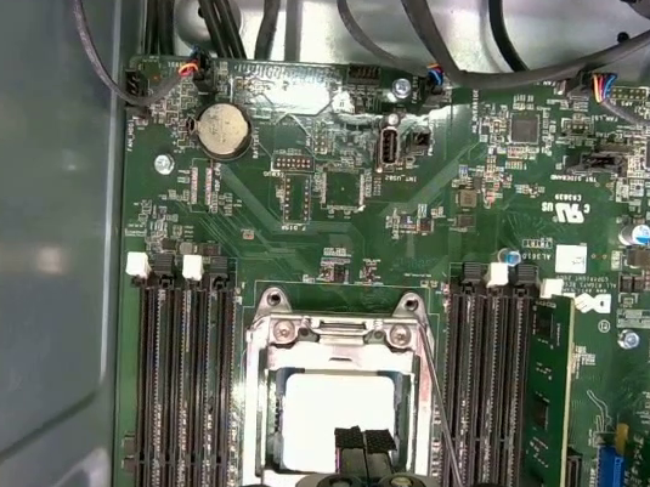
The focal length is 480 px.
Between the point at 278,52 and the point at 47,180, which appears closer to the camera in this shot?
the point at 47,180

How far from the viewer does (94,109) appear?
0.573ft

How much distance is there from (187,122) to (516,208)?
137 millimetres

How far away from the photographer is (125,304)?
192mm

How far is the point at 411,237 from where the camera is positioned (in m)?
0.196

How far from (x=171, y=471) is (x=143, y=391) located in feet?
0.113

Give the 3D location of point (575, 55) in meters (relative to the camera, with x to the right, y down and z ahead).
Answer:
(0.111, -0.084, 0.213)

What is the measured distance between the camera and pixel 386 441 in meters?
0.140

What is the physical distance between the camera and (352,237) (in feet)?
0.643

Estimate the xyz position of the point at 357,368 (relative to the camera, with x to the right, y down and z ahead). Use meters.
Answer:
(0.013, 0.050, 0.189)

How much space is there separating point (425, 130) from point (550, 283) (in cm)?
7.7

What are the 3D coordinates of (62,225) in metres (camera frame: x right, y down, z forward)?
(-0.085, -0.006, 0.156)

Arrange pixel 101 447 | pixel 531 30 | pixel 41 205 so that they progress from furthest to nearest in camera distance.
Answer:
pixel 531 30, pixel 101 447, pixel 41 205

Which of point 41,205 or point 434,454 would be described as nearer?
point 41,205

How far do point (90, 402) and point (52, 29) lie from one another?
12.7 centimetres

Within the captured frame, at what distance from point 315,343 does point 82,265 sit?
0.089 m

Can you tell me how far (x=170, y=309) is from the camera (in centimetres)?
19.1

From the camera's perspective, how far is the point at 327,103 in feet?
0.646

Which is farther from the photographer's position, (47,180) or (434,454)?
(434,454)

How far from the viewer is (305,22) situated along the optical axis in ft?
0.698

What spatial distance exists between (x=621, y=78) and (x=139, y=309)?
230 millimetres

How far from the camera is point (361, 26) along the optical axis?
213mm

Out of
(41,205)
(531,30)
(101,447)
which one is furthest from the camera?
(531,30)
